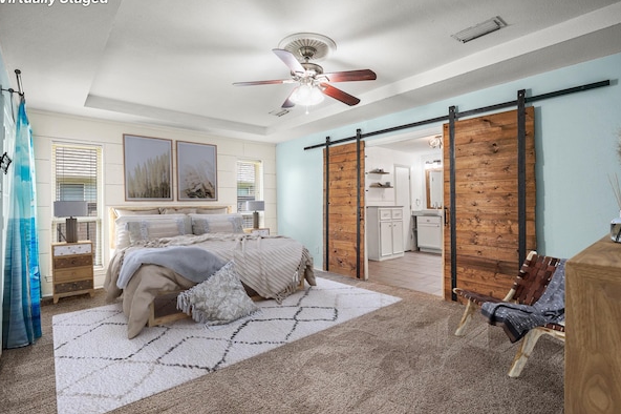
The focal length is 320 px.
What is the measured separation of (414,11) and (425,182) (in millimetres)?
6420

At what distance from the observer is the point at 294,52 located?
122 inches

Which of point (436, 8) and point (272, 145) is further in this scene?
point (272, 145)

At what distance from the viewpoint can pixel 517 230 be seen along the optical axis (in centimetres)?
348

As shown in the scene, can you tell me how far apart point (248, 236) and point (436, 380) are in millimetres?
2976

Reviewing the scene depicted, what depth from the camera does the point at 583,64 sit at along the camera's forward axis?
10.3ft

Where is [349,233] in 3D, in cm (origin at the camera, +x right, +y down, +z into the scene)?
(66, 45, 536)

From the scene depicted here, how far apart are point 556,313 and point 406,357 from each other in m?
1.12

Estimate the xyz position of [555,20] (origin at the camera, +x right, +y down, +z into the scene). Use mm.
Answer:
(2035, -1545, 2705)

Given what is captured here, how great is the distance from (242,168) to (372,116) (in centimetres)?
298

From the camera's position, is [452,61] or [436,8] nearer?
[436,8]

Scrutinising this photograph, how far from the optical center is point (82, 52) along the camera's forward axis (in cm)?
283

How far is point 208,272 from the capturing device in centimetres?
340

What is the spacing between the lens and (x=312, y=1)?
240cm

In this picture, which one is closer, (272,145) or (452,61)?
(452,61)

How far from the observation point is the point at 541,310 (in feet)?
7.95

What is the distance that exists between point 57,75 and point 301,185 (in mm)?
4018

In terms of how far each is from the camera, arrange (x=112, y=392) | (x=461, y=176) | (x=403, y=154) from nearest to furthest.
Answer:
(x=112, y=392), (x=461, y=176), (x=403, y=154)

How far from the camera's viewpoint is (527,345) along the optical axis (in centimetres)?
220

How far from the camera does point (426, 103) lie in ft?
14.2

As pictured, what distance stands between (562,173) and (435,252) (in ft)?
15.7

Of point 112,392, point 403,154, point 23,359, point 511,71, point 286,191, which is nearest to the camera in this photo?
point 112,392

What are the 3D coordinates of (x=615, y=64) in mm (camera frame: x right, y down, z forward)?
(2765, -1288, 2949)
